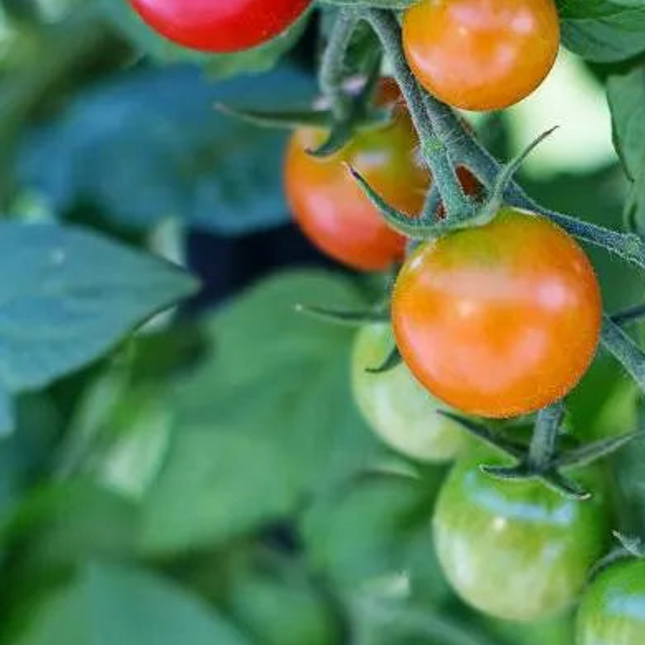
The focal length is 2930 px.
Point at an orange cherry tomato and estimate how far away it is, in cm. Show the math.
Position in the image: (498, 315)
Edges: (399, 348), (596, 283)
Size in the image = sqrt((596 - 399)**2 + (348 - 283)**2) = 207 px
Actual size ~ 2.3 cm
Distance from the camera = focal length * actual size / size in the image = 2930 * 2.3 / 207 = 32.6 cm
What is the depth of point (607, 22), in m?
0.35
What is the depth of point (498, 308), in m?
0.33
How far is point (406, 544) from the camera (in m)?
0.47
